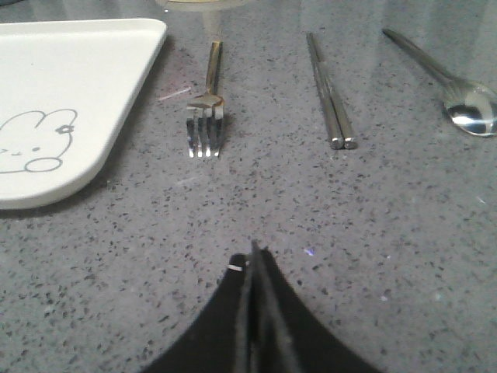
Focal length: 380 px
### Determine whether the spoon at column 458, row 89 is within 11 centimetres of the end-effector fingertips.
nope

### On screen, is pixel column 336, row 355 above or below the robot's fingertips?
below

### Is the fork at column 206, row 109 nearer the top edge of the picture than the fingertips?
yep

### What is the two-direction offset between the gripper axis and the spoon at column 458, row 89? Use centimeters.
13.4 centimetres right; 3.6 centimetres up

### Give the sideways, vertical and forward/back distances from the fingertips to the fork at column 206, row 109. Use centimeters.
2.8 centimetres left; 2.9 centimetres up; 12.8 centimetres forward

